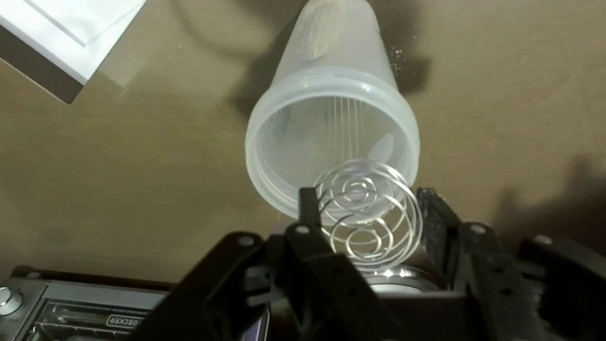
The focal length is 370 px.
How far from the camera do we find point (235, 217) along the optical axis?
1.681 feet

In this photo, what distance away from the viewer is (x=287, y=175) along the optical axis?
0.724 ft

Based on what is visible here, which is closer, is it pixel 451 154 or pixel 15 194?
pixel 451 154

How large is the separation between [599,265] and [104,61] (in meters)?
0.413

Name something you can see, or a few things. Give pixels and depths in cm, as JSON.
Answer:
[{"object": "curly metal ball", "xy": [370, 216], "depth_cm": 21.2}]

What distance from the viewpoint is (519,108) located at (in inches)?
14.45

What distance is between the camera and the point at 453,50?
0.335 meters

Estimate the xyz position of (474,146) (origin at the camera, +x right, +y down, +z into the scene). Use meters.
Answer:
(0.182, -0.026, 0.400)

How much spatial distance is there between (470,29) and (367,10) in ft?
0.314

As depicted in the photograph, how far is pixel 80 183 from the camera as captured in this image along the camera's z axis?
0.496 metres

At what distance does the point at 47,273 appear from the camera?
658mm

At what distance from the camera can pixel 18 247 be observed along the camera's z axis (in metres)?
0.611

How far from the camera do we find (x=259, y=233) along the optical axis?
529mm

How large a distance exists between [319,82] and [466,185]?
32.9 cm

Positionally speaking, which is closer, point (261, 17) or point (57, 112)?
point (261, 17)

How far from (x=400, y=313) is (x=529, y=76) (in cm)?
33.6

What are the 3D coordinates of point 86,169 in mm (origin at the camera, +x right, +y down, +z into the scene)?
(-277, -1, 479)

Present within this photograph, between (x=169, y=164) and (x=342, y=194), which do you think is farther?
(x=169, y=164)
